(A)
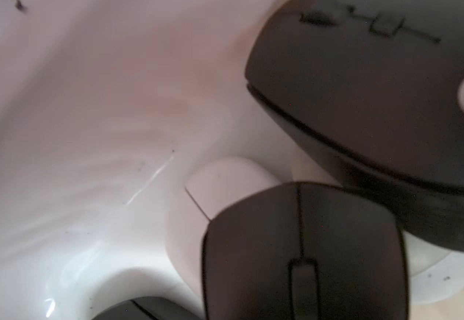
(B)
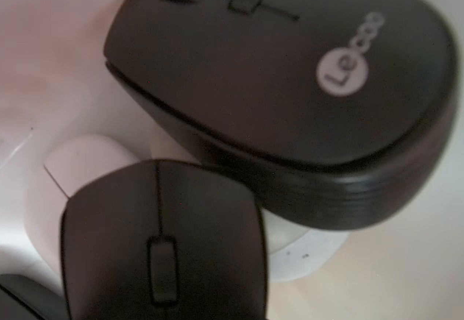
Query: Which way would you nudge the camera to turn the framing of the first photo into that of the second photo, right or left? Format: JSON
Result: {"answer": "right"}
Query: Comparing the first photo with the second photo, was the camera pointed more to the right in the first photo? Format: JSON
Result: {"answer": "no"}
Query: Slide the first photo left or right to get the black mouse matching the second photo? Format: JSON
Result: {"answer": "left"}
